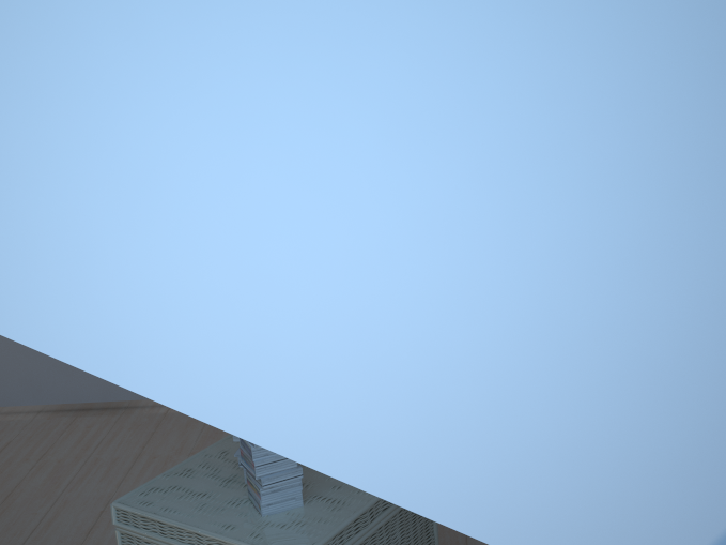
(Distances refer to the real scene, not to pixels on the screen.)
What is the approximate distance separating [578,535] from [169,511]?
2543mm

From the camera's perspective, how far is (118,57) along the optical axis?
1.22 feet

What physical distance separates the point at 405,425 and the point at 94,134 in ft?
0.58

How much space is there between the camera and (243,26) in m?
0.37

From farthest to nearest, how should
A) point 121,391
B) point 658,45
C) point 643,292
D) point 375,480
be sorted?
point 121,391 > point 375,480 > point 643,292 > point 658,45

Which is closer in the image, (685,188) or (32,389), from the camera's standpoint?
(685,188)

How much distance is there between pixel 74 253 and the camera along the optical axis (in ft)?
1.28

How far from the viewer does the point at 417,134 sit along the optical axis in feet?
1.22

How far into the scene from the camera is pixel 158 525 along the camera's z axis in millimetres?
2763

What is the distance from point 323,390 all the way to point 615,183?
0.14 m

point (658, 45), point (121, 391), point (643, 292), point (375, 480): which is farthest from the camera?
point (121, 391)

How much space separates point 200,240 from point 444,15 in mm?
129

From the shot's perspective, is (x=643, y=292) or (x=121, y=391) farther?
(x=121, y=391)

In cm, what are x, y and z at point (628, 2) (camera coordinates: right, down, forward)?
(10, -10, 36)

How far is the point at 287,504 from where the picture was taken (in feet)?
8.99

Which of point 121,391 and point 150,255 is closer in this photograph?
point 150,255

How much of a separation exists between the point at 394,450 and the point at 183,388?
95mm

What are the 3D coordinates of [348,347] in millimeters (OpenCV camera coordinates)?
(-6, 31, 395)

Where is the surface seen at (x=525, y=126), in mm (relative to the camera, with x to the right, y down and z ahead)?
(61, -55, 370)

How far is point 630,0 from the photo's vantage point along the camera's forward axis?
36cm

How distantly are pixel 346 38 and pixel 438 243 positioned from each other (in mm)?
87

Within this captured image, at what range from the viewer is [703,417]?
0.39 metres

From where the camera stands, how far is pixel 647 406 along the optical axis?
1.30 ft
